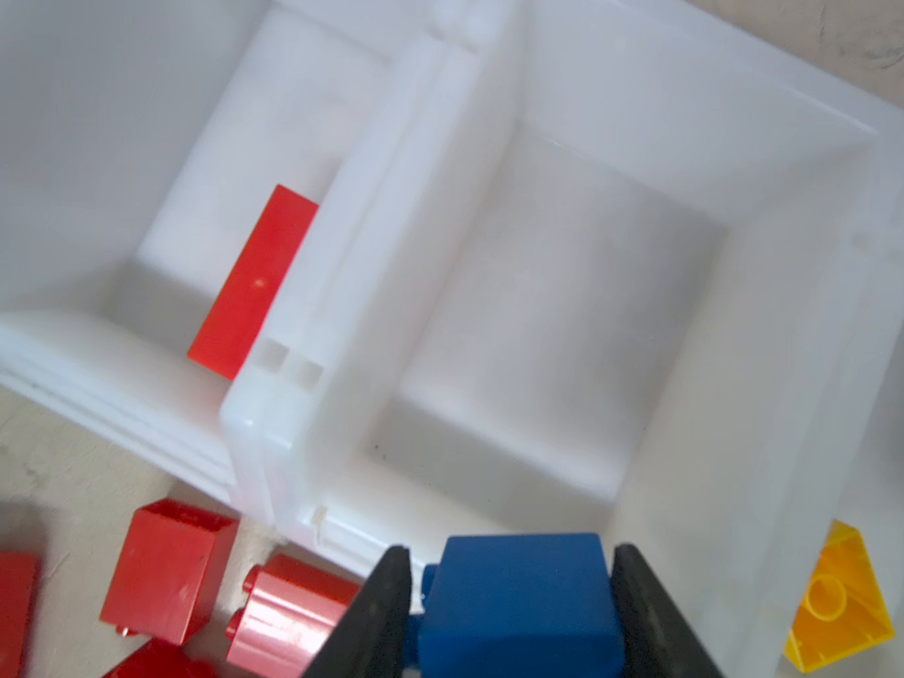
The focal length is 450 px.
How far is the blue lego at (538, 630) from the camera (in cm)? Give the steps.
Actual span: about 3.3 cm
Edges: (419, 630), (621, 630)
Span in pixels = 621 - 419 = 202 px
Depth = focal length * actual span / span in pixels = 450 * 3.3 / 202 = 7.4 cm
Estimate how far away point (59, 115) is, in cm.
14.0
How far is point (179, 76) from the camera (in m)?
0.172
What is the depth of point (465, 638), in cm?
7.1
